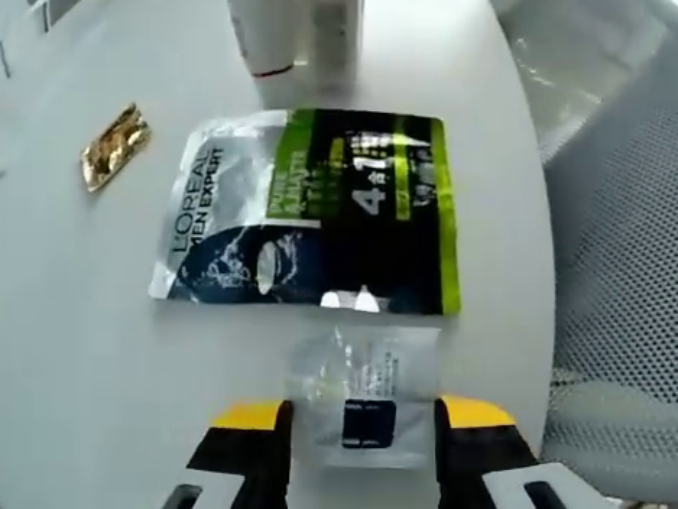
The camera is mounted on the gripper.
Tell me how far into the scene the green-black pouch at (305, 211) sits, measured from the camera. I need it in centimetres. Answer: Its depth is about 14.9 cm.
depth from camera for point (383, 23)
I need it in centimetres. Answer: About 20.5 cm.
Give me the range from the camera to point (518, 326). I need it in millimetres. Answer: The camera is 133 mm from point (518, 326).
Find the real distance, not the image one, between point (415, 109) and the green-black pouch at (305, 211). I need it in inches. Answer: About 3.8 in, straight-line.
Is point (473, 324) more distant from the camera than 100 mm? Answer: Yep
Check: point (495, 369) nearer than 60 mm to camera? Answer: Nope
